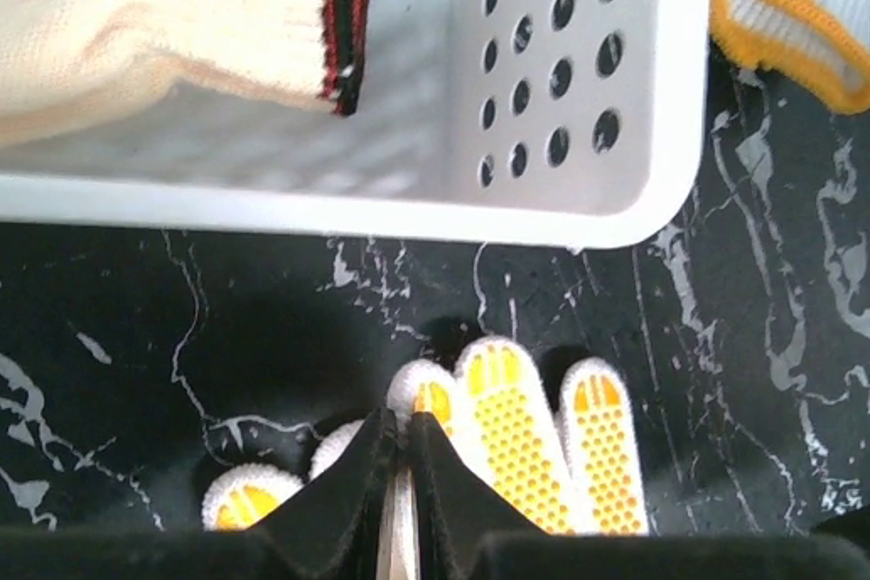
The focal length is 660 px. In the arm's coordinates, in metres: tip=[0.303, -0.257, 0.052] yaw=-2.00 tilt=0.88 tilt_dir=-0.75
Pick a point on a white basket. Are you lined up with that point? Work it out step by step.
White basket: pixel (420, 167)
Spot straight below the gripper: (350, 401)
Gap right in the picture ~ 0.019 m
Gap up in the picture ~ 0.067 m
Picture right, in the arm's axes = (cos(yaw), sin(yaw)) = (cos(-2.00), sin(-2.00)) = (-0.416, -0.909)
Picture up, in the arm's axes = (-sin(yaw), cos(yaw)) = (0.909, -0.416)
Move = gap right * picture right + gap up * picture up = 0.019 * (-0.416, -0.909) + 0.067 * (0.909, -0.416) = (0.053, -0.045) m
Target = tip + move = (0.303, -0.257) + (0.053, -0.045) = (0.356, -0.302) m
Length of the move = sqrt(0.053**2 + (-0.045)**2) = 0.070 m
Lined up (within 0.02 m)? 0.070 >= 0.02, so no
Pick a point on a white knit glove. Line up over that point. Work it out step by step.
White knit glove: pixel (791, 4)
Spot straight below the gripper: (350, 401)
Gap right in the picture ~ 0.124 m
Gap up in the picture ~ 0.117 m
Picture right, in the arm's axes = (cos(yaw), sin(yaw)) = (cos(-2.00), sin(-2.00)) = (-0.416, -0.909)
Picture up, in the arm's axes = (-sin(yaw), cos(yaw)) = (0.909, -0.416)
Move = gap right * picture right + gap up * picture up = 0.124 * (-0.416, -0.909) + 0.117 * (0.909, -0.416) = (0.055, -0.161) m
Target = tip + move = (0.303, -0.257) + (0.055, -0.161) = (0.358, -0.418) m
Length of the move = sqrt(0.055**2 + (-0.161)**2) = 0.170 m
Lined up already (within 0.02 m)? 0.170 >= 0.02, so no
